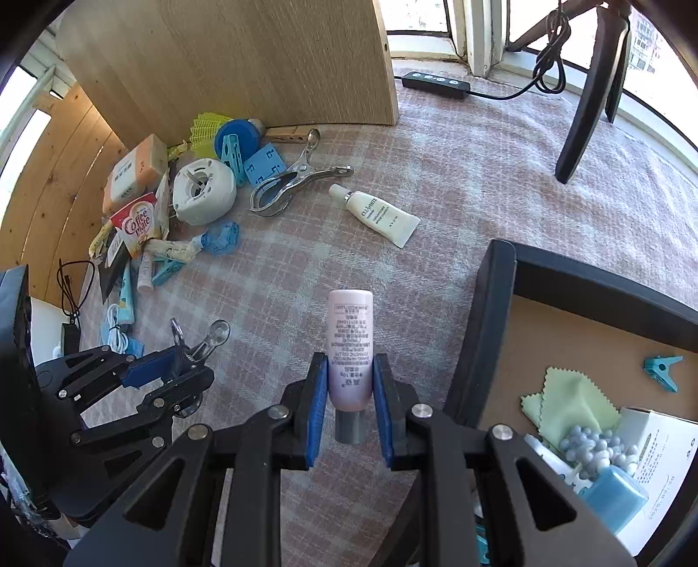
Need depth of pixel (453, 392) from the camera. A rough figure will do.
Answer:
12 centimeters
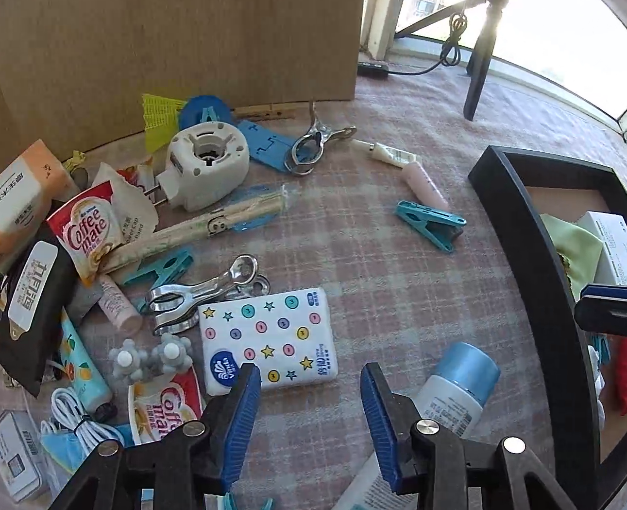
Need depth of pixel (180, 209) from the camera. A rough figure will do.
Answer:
21 centimeters
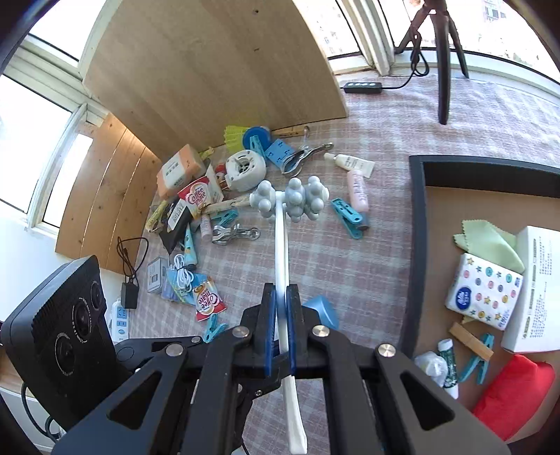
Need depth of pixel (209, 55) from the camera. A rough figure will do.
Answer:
23 centimeters
